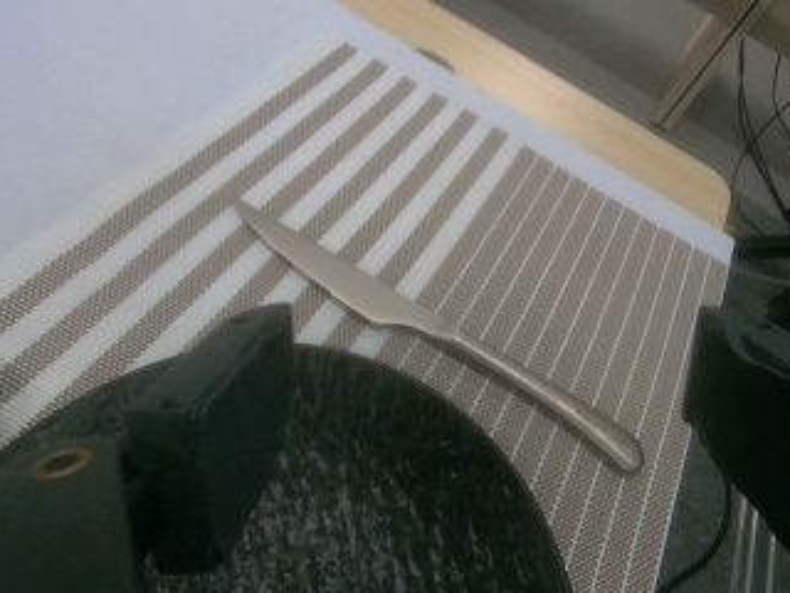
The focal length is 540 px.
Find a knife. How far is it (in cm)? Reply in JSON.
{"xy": [438, 327], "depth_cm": 25.8}
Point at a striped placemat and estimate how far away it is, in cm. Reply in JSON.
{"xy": [512, 186], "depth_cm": 32.6}
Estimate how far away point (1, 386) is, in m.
0.20
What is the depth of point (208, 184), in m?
0.27
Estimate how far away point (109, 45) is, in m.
0.30
